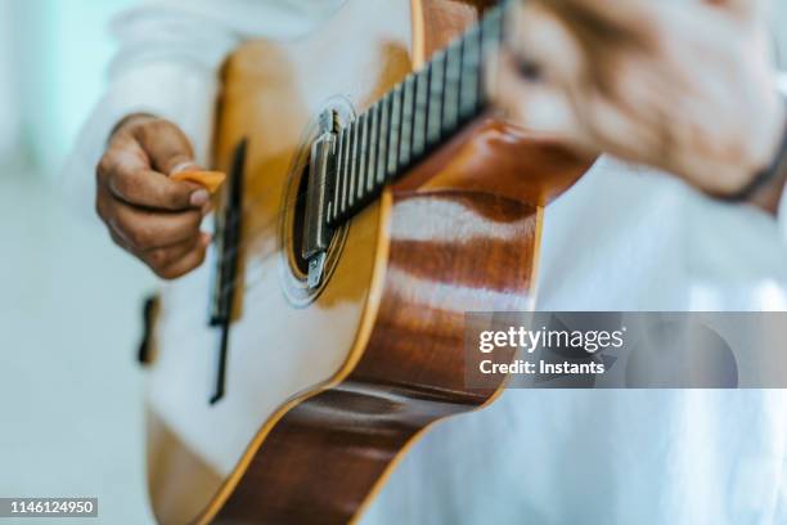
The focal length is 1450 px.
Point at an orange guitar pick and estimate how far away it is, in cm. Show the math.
Pixel: (202, 179)
Edges: (170, 175), (223, 182)
Size in the image = √((223 - 170)² + (182 - 175)²) = 53 px
Actual size ≈ 2.9 cm
Distance from the camera = focal length · actual size / size in the image = 1450 · 2.9 / 53 = 79.3 cm
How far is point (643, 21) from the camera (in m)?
0.494
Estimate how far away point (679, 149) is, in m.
0.502
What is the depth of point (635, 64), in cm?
50.1
